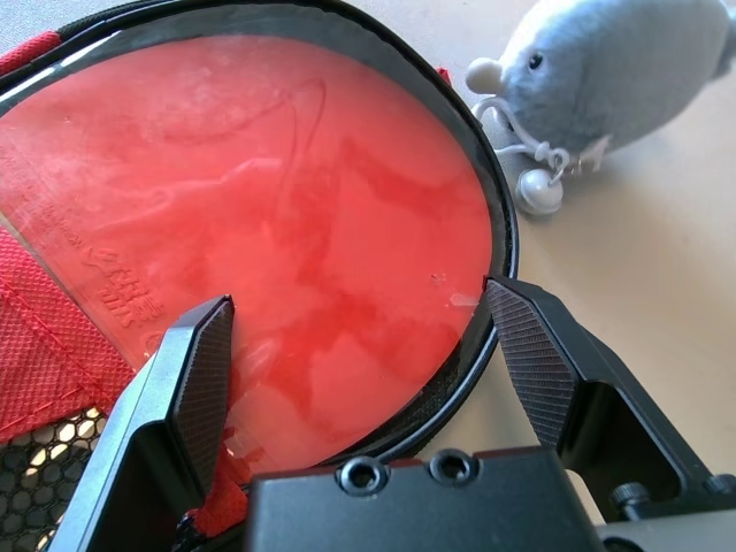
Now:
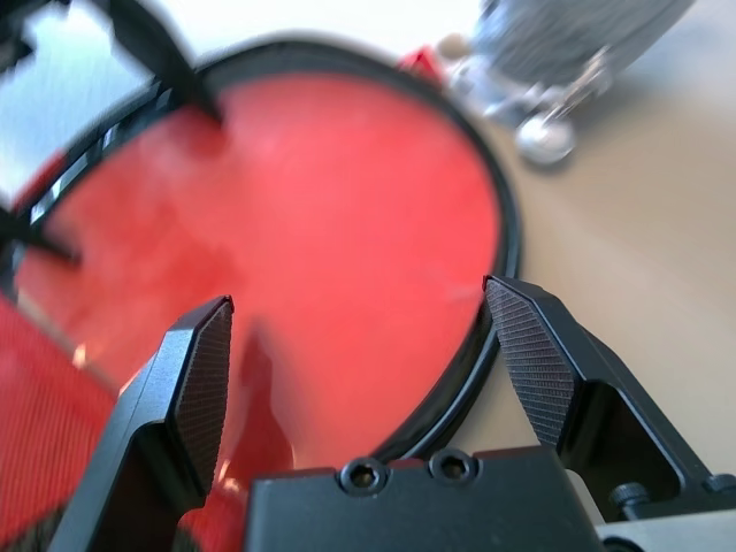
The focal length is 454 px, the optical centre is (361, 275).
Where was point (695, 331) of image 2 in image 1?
[689, 352]
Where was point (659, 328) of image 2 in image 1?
[661, 343]
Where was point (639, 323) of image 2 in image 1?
[645, 335]
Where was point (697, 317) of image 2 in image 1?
[692, 340]
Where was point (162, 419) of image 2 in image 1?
on the gripper
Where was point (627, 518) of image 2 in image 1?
on the gripper
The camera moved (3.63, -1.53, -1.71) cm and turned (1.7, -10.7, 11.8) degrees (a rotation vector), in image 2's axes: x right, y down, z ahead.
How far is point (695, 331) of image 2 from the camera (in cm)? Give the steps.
Match in image 1: (689, 352)
Lens distortion: small
Corrected for the turn = (689, 352) rotated by (-1.7, 10.7, -11.8) degrees = (854, 290)
Shift in x = 854 − 695 = 159 px
Pixels from centre = 854 − 361 = 493 px
Depth = (focal length × move right − pixels from centre × move ahead) ÷ shift = (454 × 3.63 − 493 × (-1.71)) ÷ 159 = (1648.02 − (-843.03)) ÷ 159 = 2491.05 ÷ 159 = 15.7 cm
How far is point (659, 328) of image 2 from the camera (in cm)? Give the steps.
Match in image 1: (661, 343)
Lens distortion: small
Corrected for the turn = (661, 343) rotated by (-1.7, 10.7, -11.8) degrees = (814, 286)
Shift in x = 814 − 659 = 155 px
Pixels from centre = 814 − 361 = 453 px
Depth = (focal length × move right − pixels from centre × move ahead) ÷ shift = (454 × 3.63 − 453 × (-1.71)) ÷ 155 = (1648.02 − (-774.63)) ÷ 155 = 2422.65 ÷ 155 = 15.6 cm
